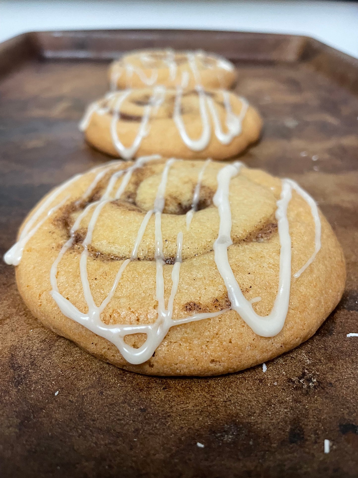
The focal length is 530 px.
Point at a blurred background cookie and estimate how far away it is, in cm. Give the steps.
Position in the image: (172, 123)
Edges: (81, 123), (260, 123)
Size in pixels = 260 - 81 = 179 px
Real size: about 7.4 cm
Distance from the camera = focal length * real size / size in pixels = 530 * 7.4 / 179 = 21.9 cm
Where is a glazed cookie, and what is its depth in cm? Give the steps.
Position in the image: (178, 264)
Edges: (4, 257), (343, 274)
Size in pixels = sqrt((343 - 4)^2 + (274 - 257)^2) = 339 px
Real size: about 9.1 cm
Distance from the camera = focal length * real size / size in pixels = 530 * 9.1 / 339 = 14.2 cm
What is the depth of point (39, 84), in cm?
28.5
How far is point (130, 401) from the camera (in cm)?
13.1
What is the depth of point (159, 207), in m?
0.156
